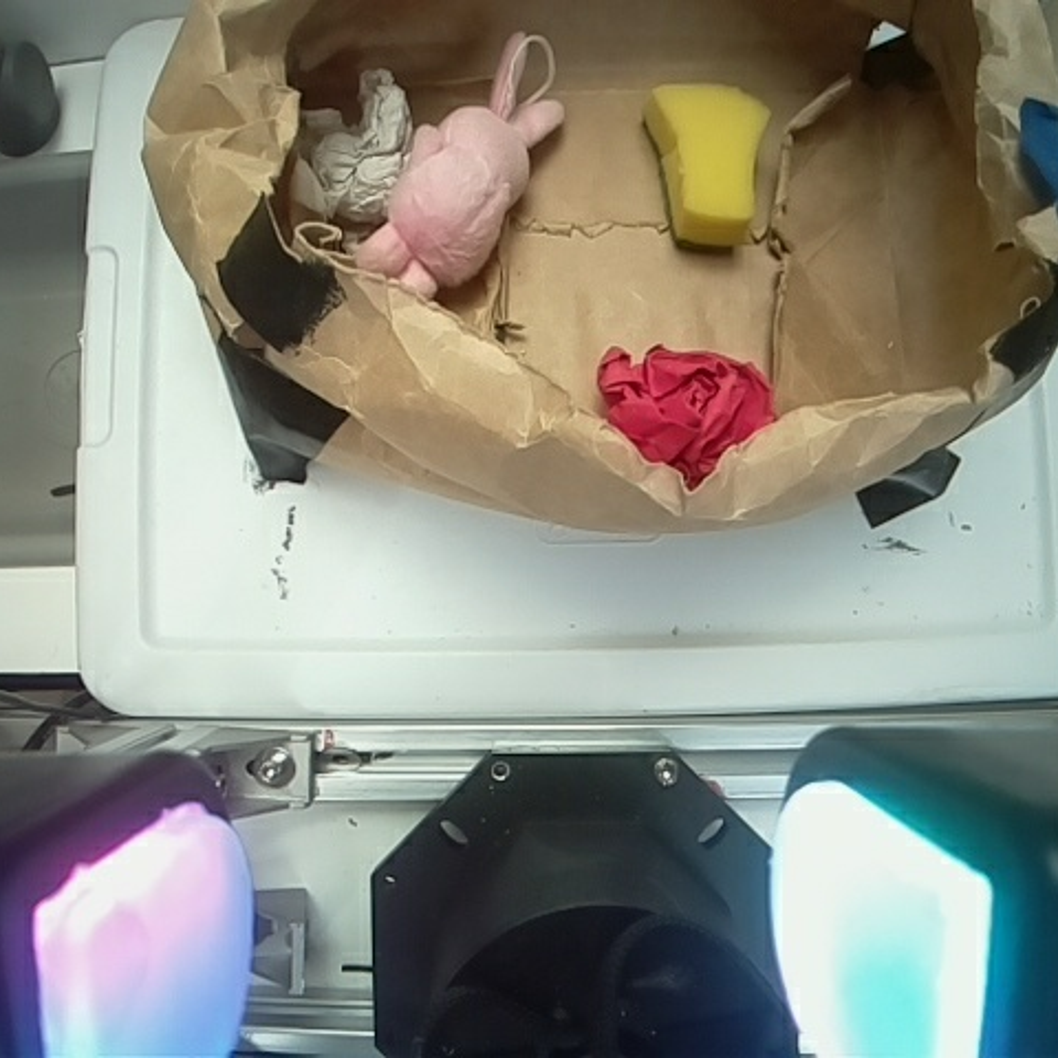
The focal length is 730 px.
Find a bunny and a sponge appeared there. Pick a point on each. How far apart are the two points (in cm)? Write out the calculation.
Bunny: pixel (461, 181), depth ≈ 24.2 cm
Sponge appeared there: pixel (706, 131), depth ≈ 25.5 cm
Difference across the image ≈ 9.2 cm
Depth difference = 25.5 − 24.2 = 1.3 cm
Straight-line distance = √(difference across the image² + depth difference²) = √(9.2² + 1.3²) = 9.3 cm
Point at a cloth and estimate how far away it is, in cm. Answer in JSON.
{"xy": [686, 406], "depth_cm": 23.8}
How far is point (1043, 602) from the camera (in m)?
0.27
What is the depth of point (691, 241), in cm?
27.5
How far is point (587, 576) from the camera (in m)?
0.28
